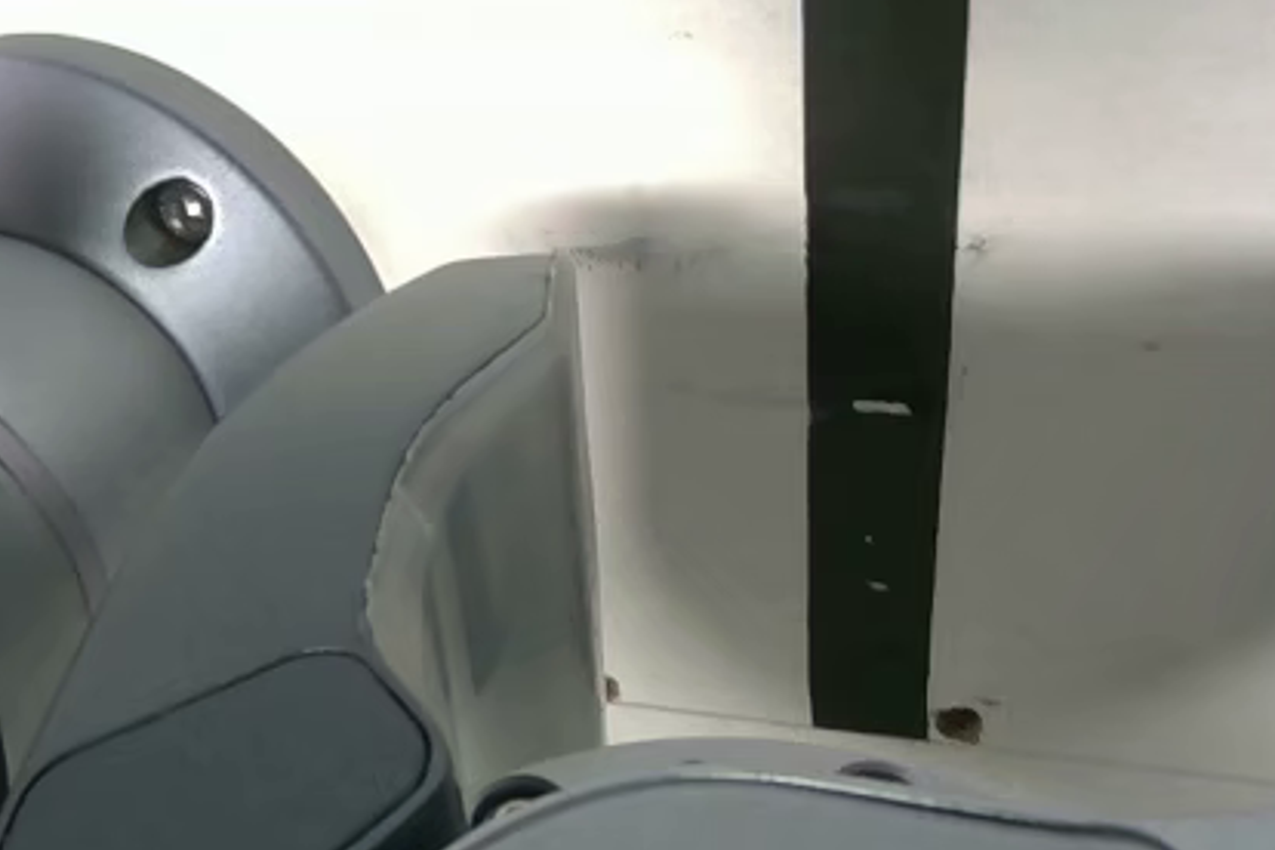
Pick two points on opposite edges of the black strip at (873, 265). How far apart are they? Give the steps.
Real size ≈ 1.9 cm
Edge pixels: (808, 262), (953, 270)
Size in the image = √((953 − 808)² + (270 − 262)²) = 145 px
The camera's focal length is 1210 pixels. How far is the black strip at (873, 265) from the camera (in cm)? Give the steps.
Distance from the camera = focal length × real size / size in the image = 1210 × 1.9 / 145 = 15.9 cm
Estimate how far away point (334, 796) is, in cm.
6.7
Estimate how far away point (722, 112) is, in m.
0.160
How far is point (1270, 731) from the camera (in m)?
0.190
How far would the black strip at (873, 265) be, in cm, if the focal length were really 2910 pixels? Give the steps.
Distance from the camera = focal length × real size / size in the image = 2910 × 1.9 / 145 = 38.1 cm
